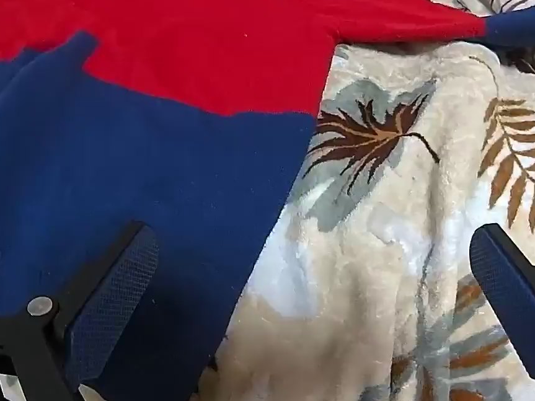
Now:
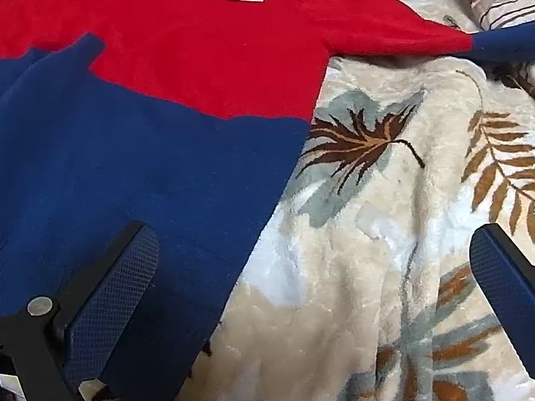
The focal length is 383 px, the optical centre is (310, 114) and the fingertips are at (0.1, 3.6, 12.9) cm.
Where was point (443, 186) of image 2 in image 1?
[460, 183]
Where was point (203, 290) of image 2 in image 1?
[207, 303]
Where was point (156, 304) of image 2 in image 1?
[158, 315]
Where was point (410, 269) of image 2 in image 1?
[426, 274]
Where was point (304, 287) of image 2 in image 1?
[314, 297]
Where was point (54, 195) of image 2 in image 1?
[50, 204]
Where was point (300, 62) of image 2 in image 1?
[303, 52]
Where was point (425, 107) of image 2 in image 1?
[438, 97]
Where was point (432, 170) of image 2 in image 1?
[448, 166]
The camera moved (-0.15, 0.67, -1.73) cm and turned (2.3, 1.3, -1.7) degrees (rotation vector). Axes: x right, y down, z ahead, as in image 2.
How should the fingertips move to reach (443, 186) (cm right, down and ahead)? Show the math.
Match in image 1: (460, 183)
Lens distortion: noticeable, but triangulation still works here
With the camera's turn undone = (460, 183) rotated by (-2.3, -1.3, 1.7) degrees = (449, 203)
Disparity in y = 203 - 186 = 17 px
Pixels from centre = 203 - 114 = 89 px
Depth = (focal length * move down - pixels from centre * move ahead) / disparity = (383 * 0.67 - 89 * (-1.73)) / 17 = (256.61 - (-153.97)) / 17 = 410.58 / 17 = 24.2 cm
Right of the camera ≈ 8.9 cm
Down from the camera ≈ 4.8 cm
Offset = (right, down, depth) - fingertips = (8.9, 4.8, 24.2) - (0.1, 3.6, 12.9) = (8.8, 1.2, 11.3) cm
Between the fingers? no
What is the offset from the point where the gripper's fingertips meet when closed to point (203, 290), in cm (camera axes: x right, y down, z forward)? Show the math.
Match in image 1: (207, 303)
Lens distortion: too large to triangulate
Depth by eye ≈ 18.6 cm
Right of the camera ≈ -5.8 cm
Down from the camera ≈ 9.6 cm
Offset = (right, down, depth) - fingertips = (-5.8, 9.6, 18.6) - (0.1, 3.6, 12.9) = (-5.9, 6.0, 5.7) cm
Between the fingers? no
